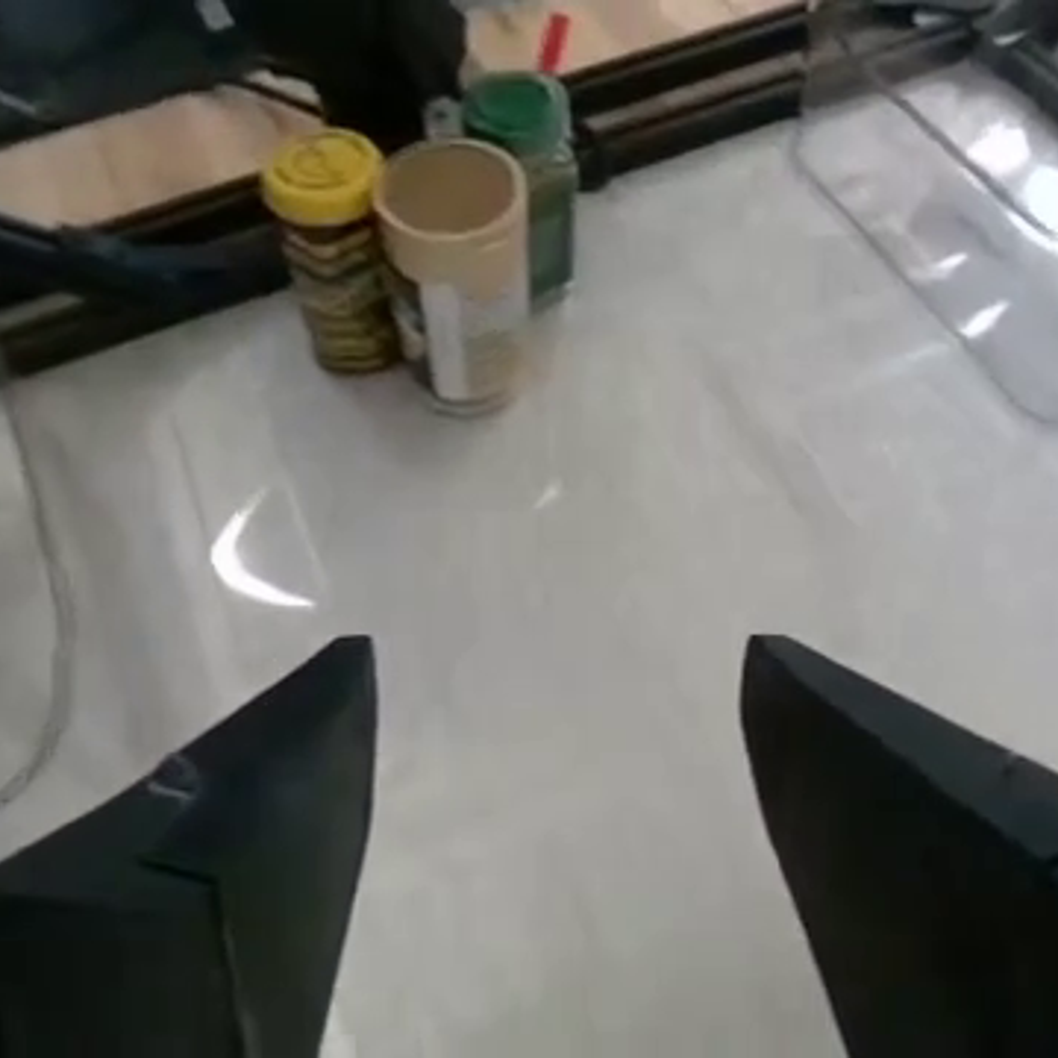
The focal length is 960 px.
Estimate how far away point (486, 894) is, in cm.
34.0
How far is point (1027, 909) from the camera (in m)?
0.061
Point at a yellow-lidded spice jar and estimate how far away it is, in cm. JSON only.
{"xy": [324, 171], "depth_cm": 38.1}
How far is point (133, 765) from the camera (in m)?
0.371
